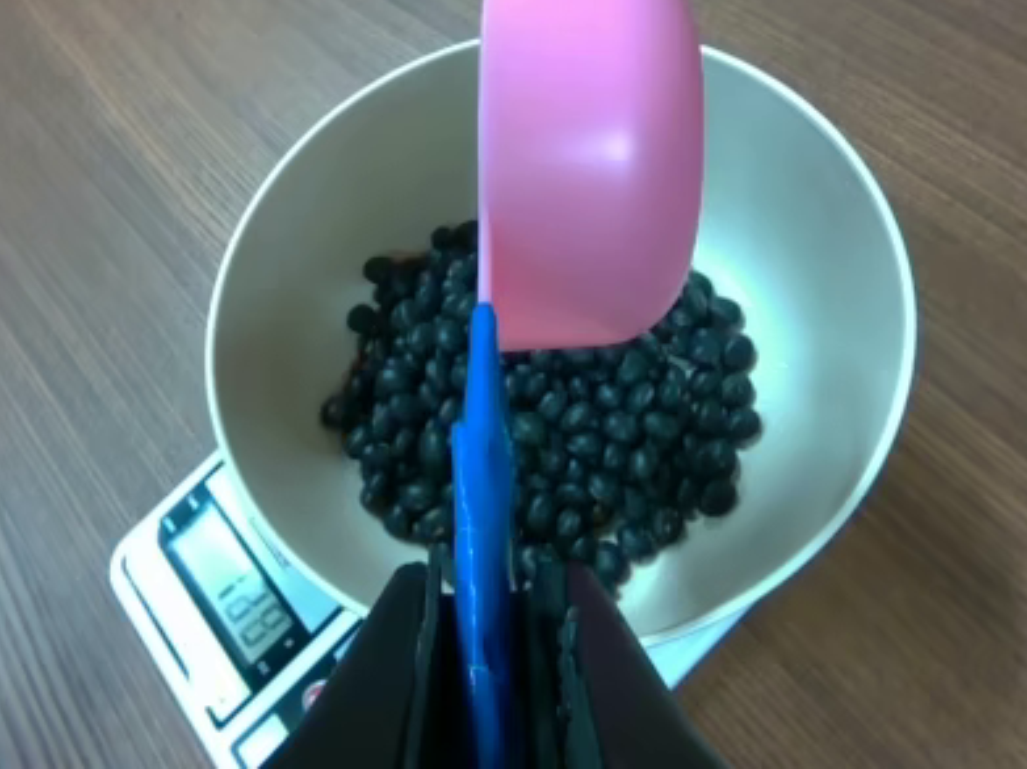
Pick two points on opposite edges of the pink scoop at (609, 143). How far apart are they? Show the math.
Physical span ≈ 3.4 cm
Edge pixels: (479, 143), (702, 143)
Span in pixels = 702 − 479 = 223 px
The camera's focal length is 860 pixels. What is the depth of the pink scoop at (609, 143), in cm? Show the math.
Distance from the camera = focal length × physical span ÷ span in pixels = 860 × 3.4 ÷ 223 = 13.1 cm
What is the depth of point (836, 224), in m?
0.214
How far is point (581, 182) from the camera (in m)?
0.124
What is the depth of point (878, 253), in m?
0.197
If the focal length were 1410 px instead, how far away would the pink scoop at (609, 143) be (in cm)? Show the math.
Distance from the camera = focal length × physical span ÷ span in pixels = 1410 × 3.4 ÷ 223 = 21.5 cm
